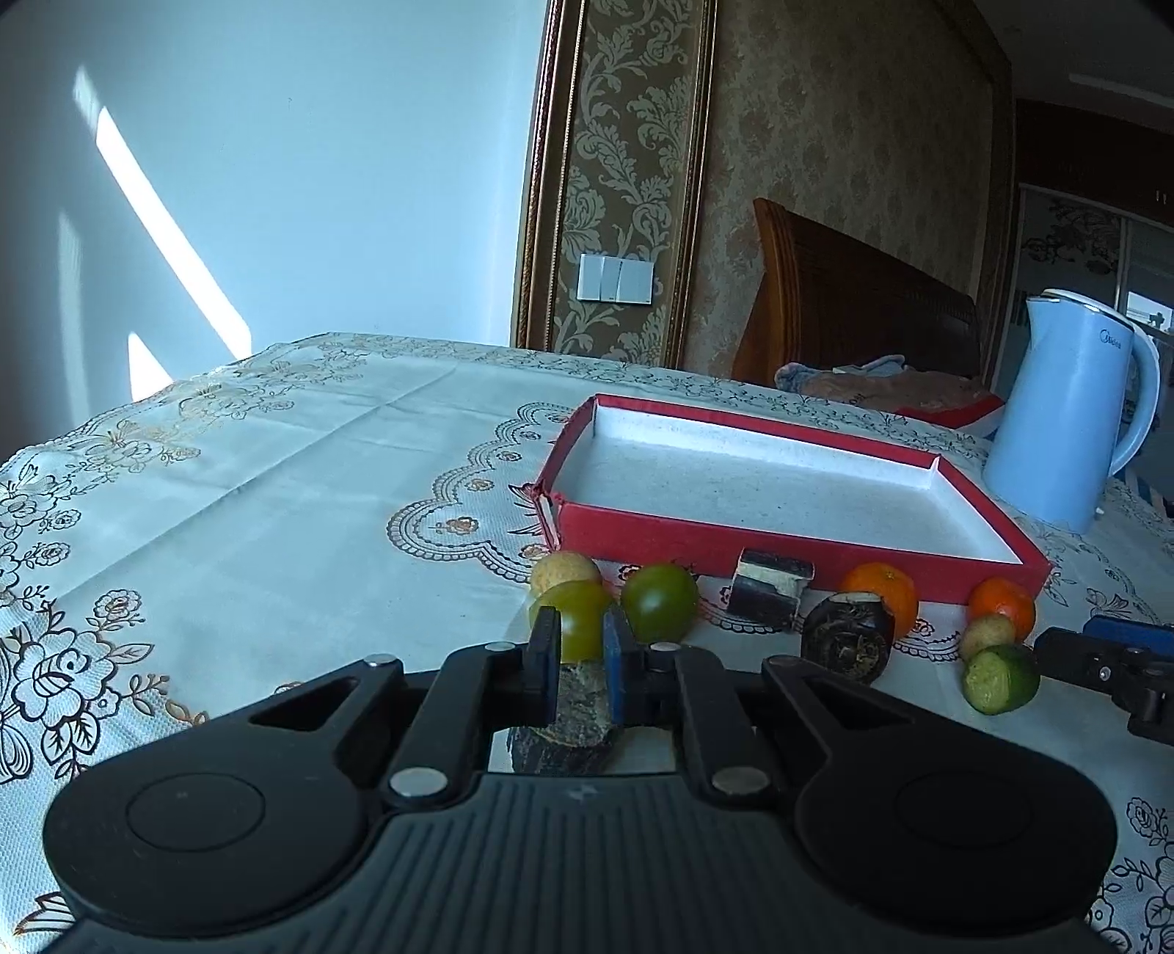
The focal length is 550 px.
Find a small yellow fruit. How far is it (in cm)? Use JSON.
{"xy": [556, 568], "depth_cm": 23.5}
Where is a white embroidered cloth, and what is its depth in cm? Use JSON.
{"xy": [303, 508], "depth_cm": 29.2}
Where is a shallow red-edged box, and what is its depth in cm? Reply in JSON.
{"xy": [637, 481], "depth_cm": 37.2}
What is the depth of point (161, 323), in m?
0.68
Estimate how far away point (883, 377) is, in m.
1.31
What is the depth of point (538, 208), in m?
0.87
